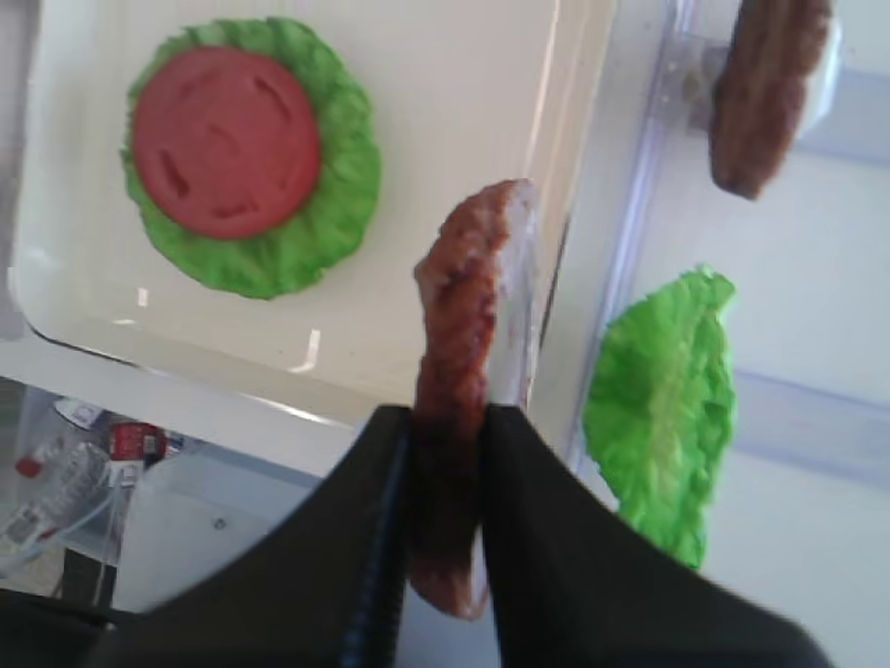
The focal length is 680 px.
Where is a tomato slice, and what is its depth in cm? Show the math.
Pixel: (227, 142)
Edge pixels: (226, 48), (226, 238)
Apparent size = 238 - 48 = 190 px
Physical size ~ 8.0 cm
Depth = focal length * physical size / apparent size = 680 * 8.0 / 190 = 28.6 cm
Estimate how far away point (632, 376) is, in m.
0.28
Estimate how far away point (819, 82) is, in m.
0.19
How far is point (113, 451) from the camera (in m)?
0.97
